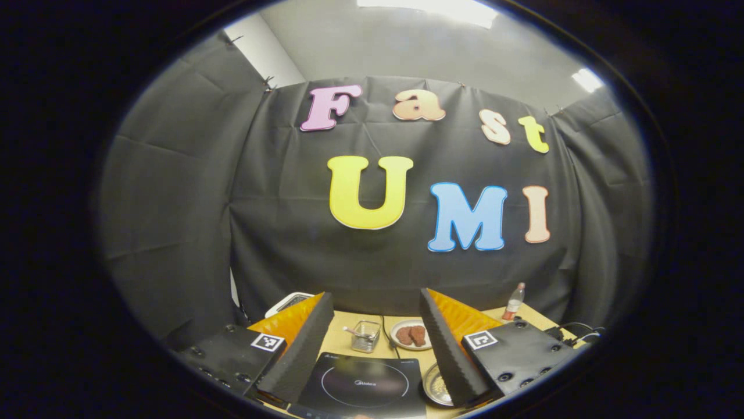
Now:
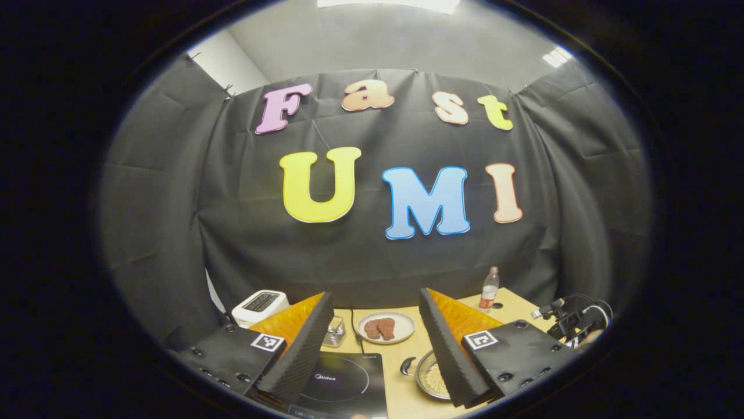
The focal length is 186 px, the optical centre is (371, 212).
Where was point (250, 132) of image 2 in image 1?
[295, 128]
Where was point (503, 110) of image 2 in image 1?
[541, 133]
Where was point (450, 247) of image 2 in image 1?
[484, 262]
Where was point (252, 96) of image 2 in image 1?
[296, 91]
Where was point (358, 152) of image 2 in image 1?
[410, 163]
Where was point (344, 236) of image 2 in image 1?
[387, 244]
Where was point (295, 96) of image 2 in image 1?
[344, 97]
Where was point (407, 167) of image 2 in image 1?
[454, 183]
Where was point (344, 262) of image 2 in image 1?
[384, 269]
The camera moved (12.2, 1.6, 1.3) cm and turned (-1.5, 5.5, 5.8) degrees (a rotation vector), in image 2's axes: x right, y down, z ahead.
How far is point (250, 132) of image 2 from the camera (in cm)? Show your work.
In image 1: (295, 128)
Lens distortion: too large to triangulate
Depth: about 76.2 cm
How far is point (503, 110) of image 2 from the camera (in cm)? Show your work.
In image 1: (541, 133)
Lens distortion: too large to triangulate
Depth: about 77.9 cm
